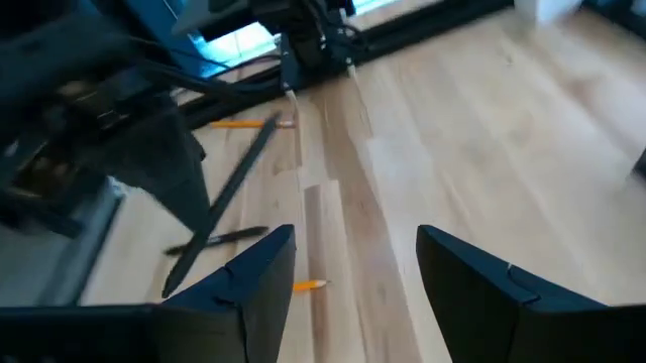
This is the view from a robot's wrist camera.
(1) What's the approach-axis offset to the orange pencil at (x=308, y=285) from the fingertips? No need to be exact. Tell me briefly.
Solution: Approximately 16 centimetres.
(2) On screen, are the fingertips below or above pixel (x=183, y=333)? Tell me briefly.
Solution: In the 2D image, the fingertips are above pixel (x=183, y=333).
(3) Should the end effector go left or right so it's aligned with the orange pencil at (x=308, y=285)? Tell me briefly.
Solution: The orange pencil at (x=308, y=285)? left.
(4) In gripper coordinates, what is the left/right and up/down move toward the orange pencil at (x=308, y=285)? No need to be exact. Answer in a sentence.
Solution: You'd move 3 centimetres left and 15 centimetres down.
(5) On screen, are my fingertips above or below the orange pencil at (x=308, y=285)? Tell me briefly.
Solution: The fingertips appear above the orange pencil at (x=308, y=285) in the 2D image.
